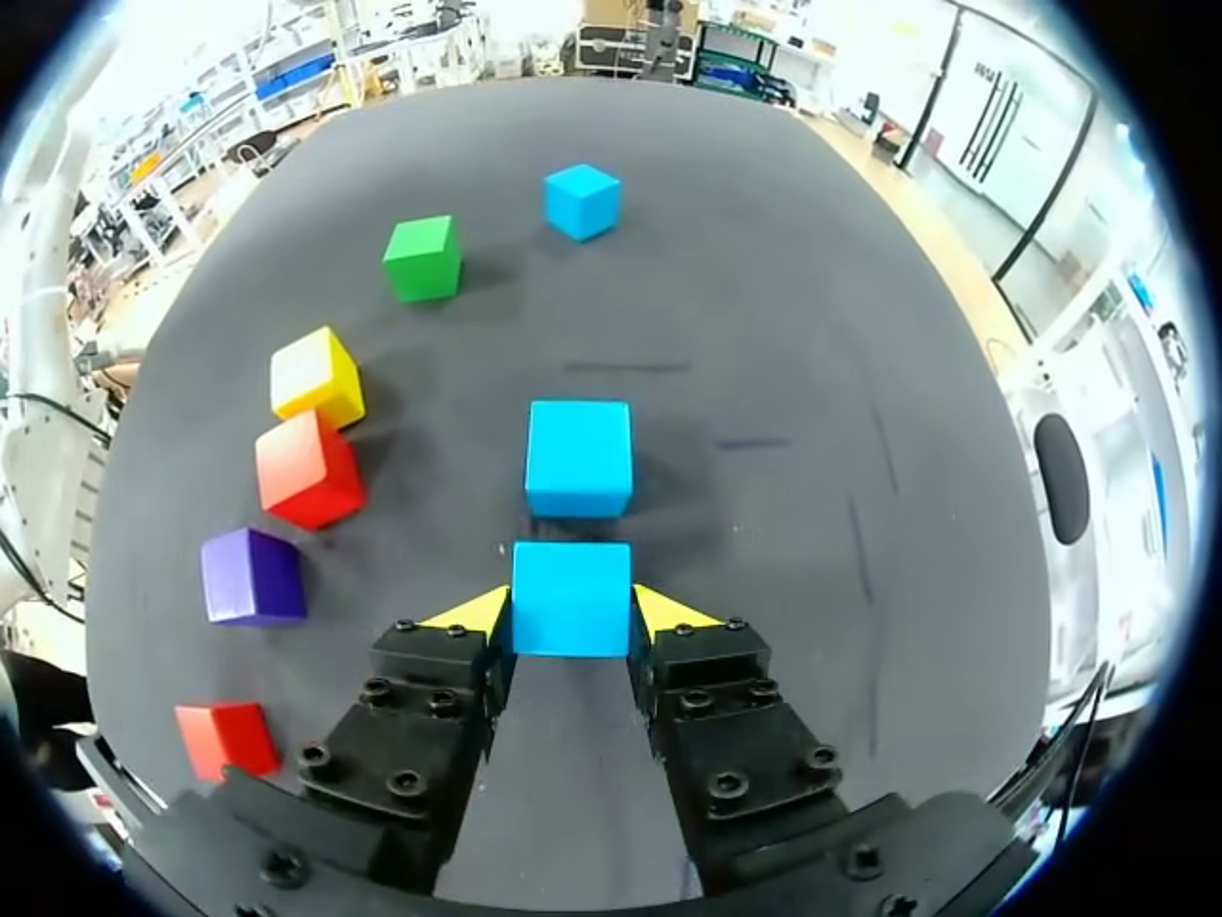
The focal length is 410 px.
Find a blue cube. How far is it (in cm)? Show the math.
Location: (569, 593)
Edges: (512, 599), (629, 599)
Span in the image = 629 - 512 = 117 px
Physical span ≈ 2.9 cm
Depth = focal length * physical span / span in the image = 410 * 2.9 / 117 = 10.2 cm
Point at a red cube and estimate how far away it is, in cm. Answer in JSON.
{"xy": [312, 488], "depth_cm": 10.9}
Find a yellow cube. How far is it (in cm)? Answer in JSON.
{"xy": [316, 373], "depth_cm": 12.5}
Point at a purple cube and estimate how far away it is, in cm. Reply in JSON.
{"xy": [252, 568], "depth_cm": 9.5}
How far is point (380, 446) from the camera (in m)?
0.15
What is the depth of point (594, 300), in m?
0.18
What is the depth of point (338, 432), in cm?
14.8
